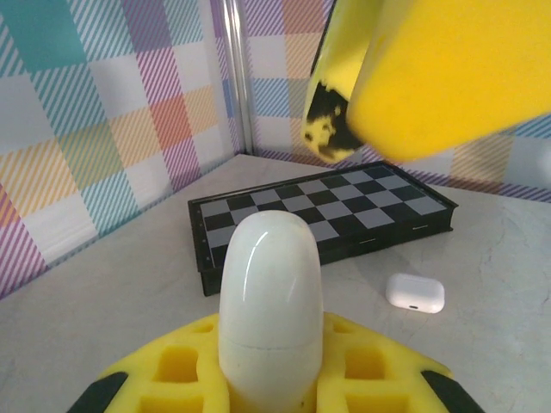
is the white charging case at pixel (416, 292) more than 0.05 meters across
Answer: No
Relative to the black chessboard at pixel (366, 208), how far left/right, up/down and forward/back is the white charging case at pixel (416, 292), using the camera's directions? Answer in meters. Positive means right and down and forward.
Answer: +0.022, +0.090, -0.114
